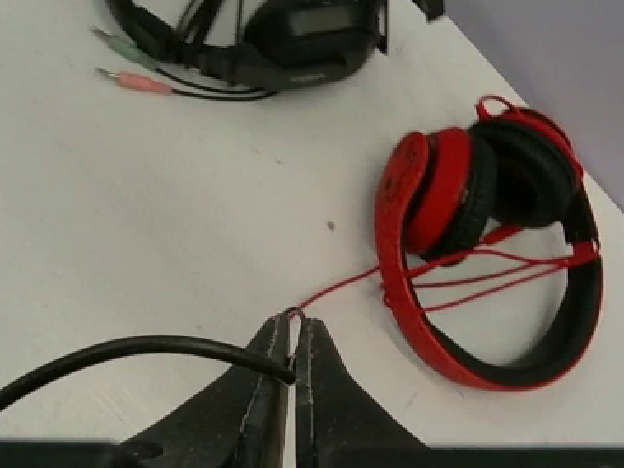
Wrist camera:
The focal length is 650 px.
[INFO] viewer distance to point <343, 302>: 42.5 centimeters
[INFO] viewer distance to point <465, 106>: 51.6 centimeters
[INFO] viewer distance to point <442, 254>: 39.8 centimeters
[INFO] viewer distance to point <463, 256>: 39.3 centimeters
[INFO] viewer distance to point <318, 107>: 46.6 centimeters
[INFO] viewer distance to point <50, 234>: 37.3 centimeters
